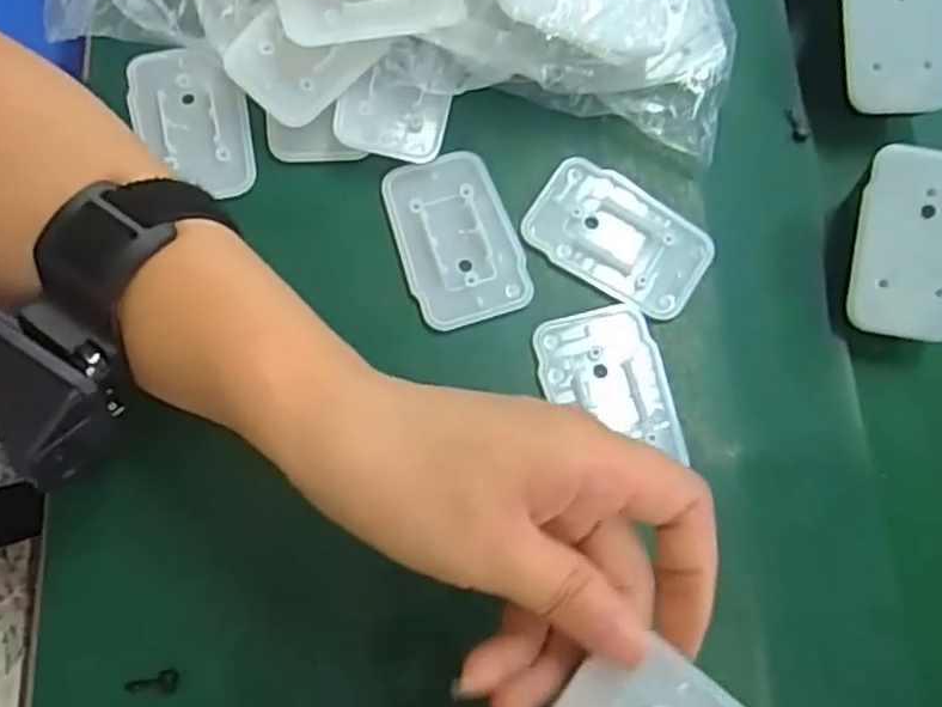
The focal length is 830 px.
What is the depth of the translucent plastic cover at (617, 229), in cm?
32.2
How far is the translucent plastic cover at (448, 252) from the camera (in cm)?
32.0
